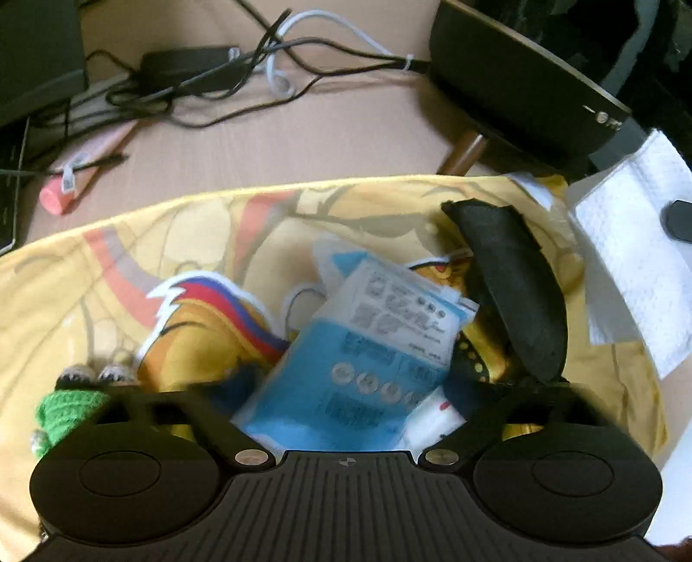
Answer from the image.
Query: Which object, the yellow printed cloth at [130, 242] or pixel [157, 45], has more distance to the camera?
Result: pixel [157, 45]
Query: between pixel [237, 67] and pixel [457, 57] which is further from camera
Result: I think pixel [237, 67].
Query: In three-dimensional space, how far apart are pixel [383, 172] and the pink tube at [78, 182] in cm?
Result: approx 25.8 cm
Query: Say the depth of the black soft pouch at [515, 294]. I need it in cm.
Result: Approximately 18.1 cm.
